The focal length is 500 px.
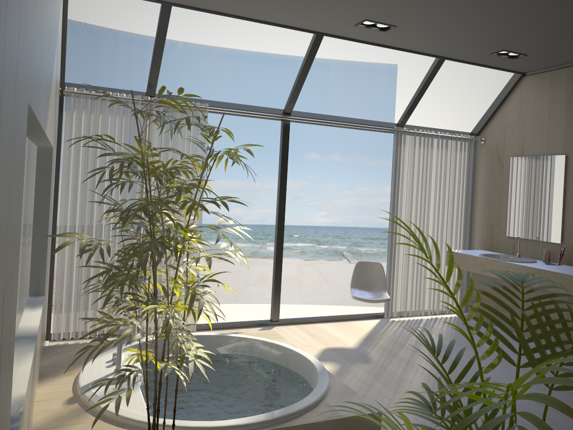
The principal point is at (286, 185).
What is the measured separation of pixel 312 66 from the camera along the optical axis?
15735mm

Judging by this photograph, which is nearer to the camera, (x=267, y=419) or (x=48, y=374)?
(x=267, y=419)

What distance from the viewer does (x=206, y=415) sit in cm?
291

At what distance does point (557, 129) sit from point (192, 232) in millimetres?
4346

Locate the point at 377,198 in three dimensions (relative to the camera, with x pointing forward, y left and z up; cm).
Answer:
(1596, -295, -43)

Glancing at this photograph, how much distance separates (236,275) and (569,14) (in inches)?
508

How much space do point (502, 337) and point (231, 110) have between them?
11.8 feet

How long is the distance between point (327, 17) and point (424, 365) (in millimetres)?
2915

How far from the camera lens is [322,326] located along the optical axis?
499 centimetres

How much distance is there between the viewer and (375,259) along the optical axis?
1596cm

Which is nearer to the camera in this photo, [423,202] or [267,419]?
[267,419]

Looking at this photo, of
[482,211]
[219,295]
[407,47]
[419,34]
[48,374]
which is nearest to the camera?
[48,374]

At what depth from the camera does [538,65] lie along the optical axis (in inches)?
197

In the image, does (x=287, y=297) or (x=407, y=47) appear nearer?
(x=407, y=47)

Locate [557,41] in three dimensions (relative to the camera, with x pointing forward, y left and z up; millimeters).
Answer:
(4243, -2317, 1229)

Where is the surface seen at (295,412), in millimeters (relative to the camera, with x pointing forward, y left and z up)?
(2718, -48, -1245)

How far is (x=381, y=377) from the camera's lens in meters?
3.71

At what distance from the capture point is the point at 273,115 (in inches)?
187

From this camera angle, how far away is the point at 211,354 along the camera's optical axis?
13.0 feet

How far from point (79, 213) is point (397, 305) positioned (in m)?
3.39

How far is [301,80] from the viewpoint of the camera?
15.4 feet

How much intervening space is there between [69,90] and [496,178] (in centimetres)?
452

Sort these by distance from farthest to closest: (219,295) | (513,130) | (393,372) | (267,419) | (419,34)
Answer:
(219,295) > (513,130) > (419,34) > (393,372) > (267,419)
